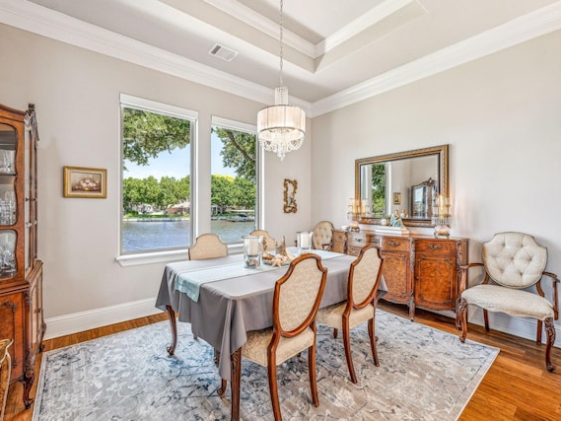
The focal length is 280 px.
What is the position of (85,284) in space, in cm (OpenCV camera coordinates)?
(-209, 79, 293)

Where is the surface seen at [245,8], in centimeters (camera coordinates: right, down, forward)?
(-39, -218, 302)

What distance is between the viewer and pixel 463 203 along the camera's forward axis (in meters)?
3.42

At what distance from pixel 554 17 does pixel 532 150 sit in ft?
4.07

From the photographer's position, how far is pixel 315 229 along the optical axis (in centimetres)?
495

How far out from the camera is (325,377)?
85.9 inches

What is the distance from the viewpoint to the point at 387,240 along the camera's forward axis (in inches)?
142

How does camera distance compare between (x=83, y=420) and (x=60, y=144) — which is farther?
(x=60, y=144)

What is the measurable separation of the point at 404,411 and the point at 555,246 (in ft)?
7.57

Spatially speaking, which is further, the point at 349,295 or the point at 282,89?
the point at 282,89

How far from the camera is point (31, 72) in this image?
103 inches

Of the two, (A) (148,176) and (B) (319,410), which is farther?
(A) (148,176)

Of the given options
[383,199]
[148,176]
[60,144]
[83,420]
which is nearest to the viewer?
[83,420]

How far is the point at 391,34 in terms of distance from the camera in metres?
3.09

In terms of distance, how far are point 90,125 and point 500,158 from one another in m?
4.46

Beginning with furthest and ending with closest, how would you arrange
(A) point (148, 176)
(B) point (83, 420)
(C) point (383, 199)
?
(C) point (383, 199) > (A) point (148, 176) > (B) point (83, 420)

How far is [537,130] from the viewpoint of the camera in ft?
9.60

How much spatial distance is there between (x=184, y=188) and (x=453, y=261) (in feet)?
11.1

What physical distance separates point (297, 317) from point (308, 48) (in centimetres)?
346

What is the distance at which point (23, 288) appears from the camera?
6.00ft

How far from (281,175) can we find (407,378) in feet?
11.0

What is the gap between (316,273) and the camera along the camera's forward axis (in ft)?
6.01

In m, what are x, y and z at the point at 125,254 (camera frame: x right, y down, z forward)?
(-1.85, 0.53, 3.27)
